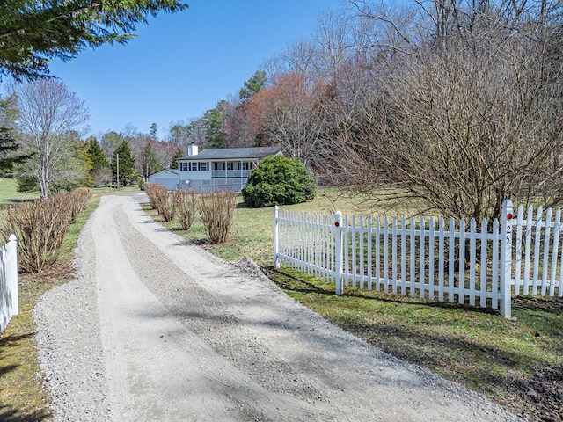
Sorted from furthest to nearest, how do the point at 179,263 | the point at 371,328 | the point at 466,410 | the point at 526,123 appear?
the point at 179,263 → the point at 526,123 → the point at 371,328 → the point at 466,410

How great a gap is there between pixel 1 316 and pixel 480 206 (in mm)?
6445

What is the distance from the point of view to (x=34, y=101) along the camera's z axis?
26797 millimetres

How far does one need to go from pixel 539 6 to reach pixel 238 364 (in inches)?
395

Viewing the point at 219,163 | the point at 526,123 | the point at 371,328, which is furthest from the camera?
the point at 219,163

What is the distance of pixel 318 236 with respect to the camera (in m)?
5.98

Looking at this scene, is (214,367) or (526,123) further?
(526,123)

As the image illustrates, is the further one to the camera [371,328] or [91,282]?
[91,282]

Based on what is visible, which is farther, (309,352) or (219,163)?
(219,163)

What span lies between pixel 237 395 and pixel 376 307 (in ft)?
8.63

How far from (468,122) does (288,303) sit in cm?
345

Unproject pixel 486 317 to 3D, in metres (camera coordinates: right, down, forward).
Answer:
(2.45, 1.27, 4.31)

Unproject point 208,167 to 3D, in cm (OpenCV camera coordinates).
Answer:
(-848, -503, 4175)

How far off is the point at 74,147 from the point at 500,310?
36.2 meters

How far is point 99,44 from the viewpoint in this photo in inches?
135

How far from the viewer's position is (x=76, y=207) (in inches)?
646

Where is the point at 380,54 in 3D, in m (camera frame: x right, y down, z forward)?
(2.84, -4.51, 10.38)

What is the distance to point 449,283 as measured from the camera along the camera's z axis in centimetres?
464

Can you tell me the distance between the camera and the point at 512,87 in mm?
5125

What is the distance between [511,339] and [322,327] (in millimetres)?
1963

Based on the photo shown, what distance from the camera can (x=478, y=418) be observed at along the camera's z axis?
98.0 inches

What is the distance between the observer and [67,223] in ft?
30.6

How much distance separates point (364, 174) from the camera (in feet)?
20.2
